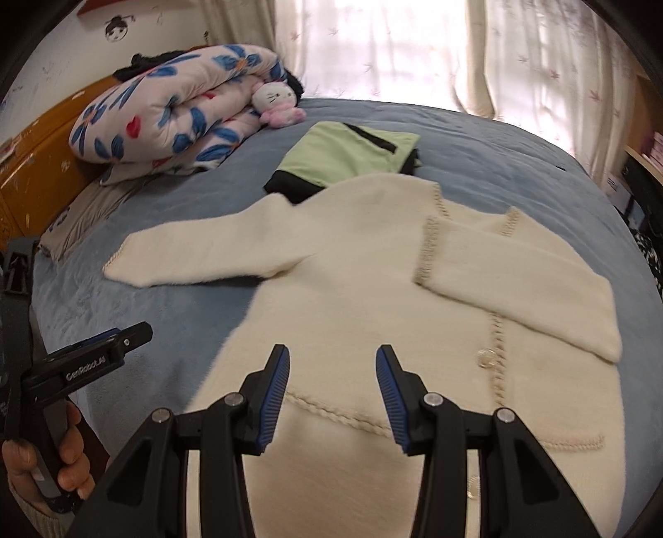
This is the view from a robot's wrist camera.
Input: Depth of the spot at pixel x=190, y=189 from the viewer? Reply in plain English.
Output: That's 54 cm.
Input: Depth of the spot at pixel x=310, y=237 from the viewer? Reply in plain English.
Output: That's 35 cm.
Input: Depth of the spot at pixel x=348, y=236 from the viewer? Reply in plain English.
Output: That's 35 cm.
